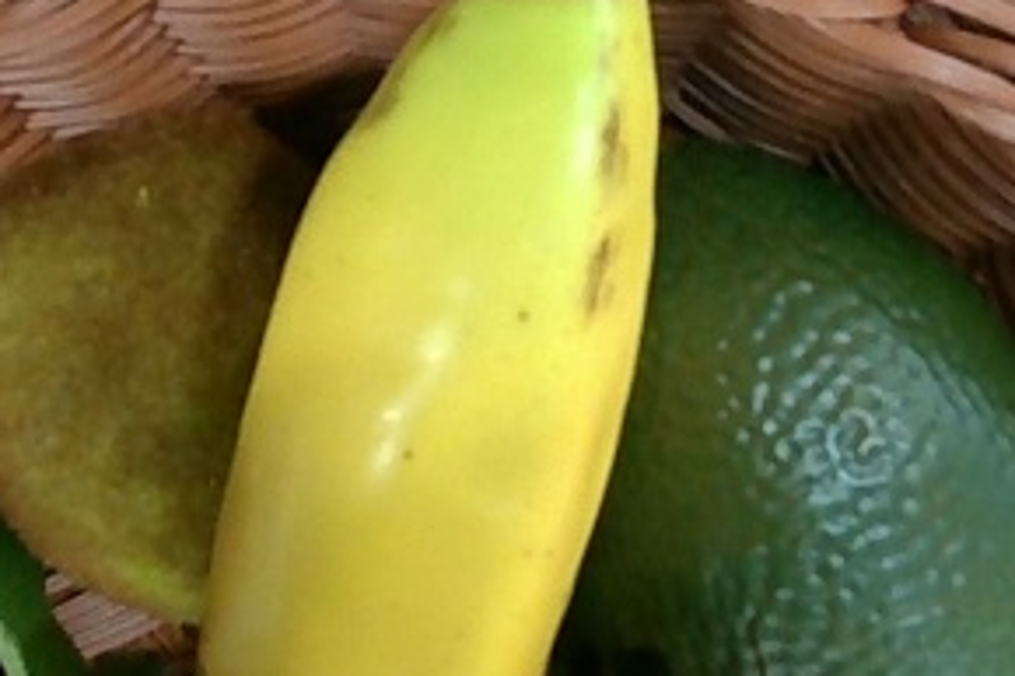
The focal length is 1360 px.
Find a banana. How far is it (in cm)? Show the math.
Pixel: (442, 373)
Opposite edges: (233, 476), (590, 524)
Span in pixels = √((590 − 233)² + (524 − 476)²) = 360 px
Actual span ≈ 3.5 cm
Distance = focal length × actual span / span in pixels = 1360 × 3.5 / 360 = 13.2 cm
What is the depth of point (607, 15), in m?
0.12
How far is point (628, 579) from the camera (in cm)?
15.0
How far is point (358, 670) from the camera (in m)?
0.13
